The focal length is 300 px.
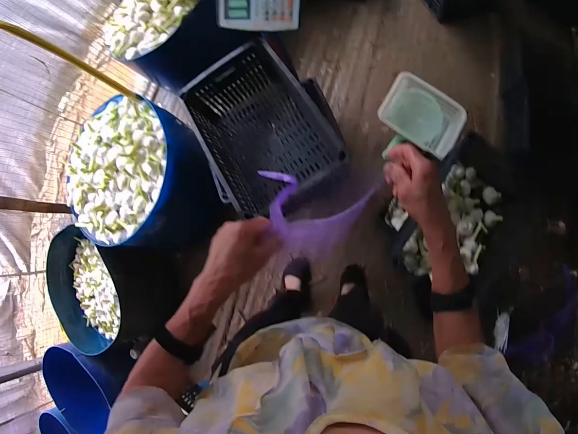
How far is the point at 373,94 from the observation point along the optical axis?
1.217 meters

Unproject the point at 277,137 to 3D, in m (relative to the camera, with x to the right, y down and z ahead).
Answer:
(-0.037, -0.249, 0.917)

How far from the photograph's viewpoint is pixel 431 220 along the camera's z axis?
350 millimetres

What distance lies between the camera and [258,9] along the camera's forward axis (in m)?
0.649

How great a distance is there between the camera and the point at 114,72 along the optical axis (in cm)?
227.6

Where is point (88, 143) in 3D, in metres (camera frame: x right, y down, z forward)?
(-0.821, -0.289, 0.990)

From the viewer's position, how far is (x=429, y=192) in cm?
34.7

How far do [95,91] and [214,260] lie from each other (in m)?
3.010

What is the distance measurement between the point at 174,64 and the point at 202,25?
29.4cm

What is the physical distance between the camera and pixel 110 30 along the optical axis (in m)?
0.940

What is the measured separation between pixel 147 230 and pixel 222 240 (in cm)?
69.3

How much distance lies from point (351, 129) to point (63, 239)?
1.502m

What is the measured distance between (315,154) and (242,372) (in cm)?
72.6

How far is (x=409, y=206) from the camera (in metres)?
0.365

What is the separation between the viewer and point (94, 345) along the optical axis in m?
1.149

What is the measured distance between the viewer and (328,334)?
1.001 feet

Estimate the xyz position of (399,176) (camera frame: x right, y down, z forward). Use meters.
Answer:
(0.153, -0.054, 0.388)
